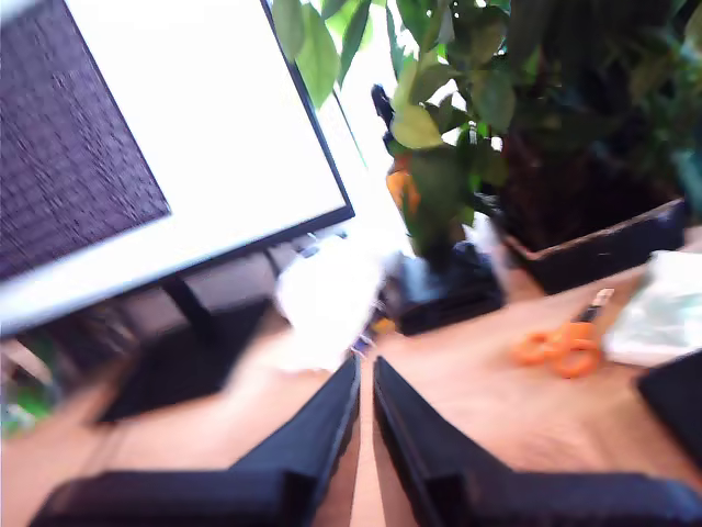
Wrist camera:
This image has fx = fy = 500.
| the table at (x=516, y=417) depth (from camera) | 0.311 m |
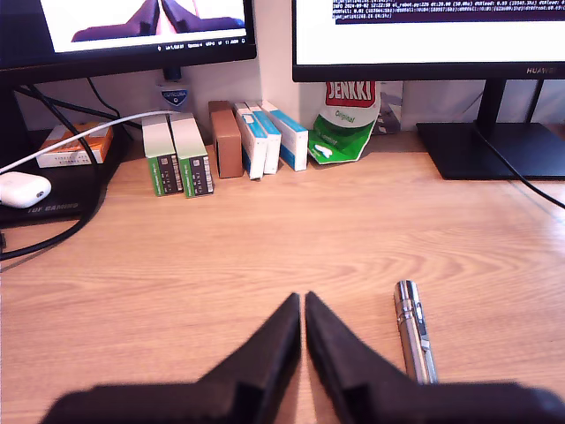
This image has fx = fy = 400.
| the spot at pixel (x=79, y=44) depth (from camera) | 0.411 m |
